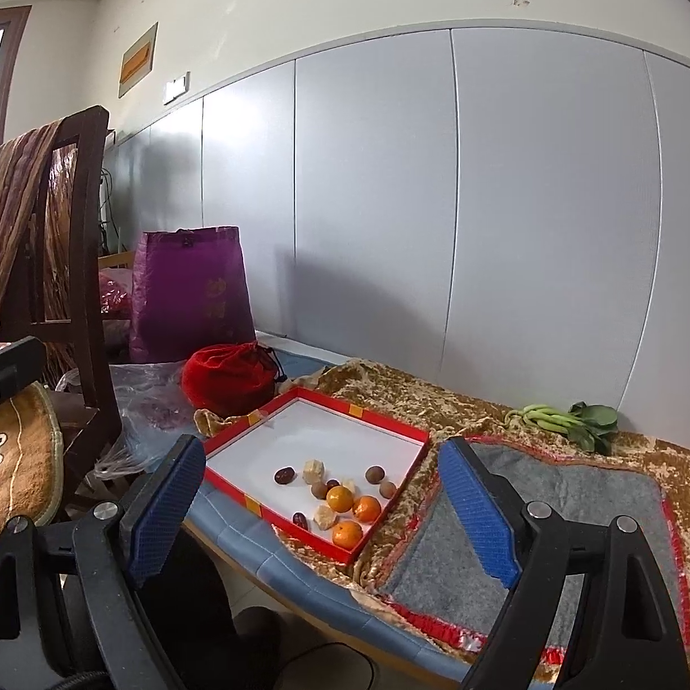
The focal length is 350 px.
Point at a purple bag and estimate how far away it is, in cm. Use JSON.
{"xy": [190, 290], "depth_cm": 62.0}
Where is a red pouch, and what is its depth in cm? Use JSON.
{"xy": [227, 381], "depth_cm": 57.1}
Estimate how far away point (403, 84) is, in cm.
53.0
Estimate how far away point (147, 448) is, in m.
0.480
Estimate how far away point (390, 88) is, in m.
0.546
